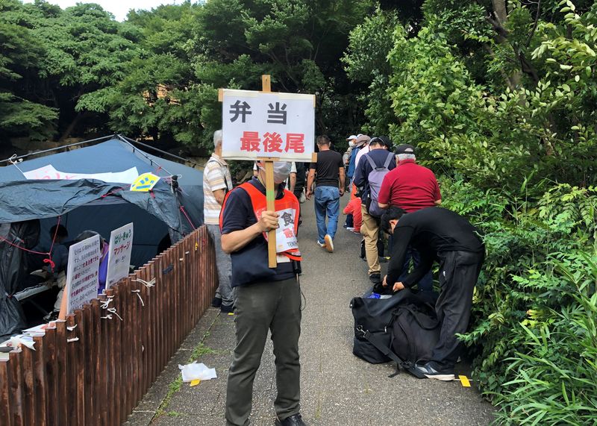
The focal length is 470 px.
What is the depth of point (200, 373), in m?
3.967
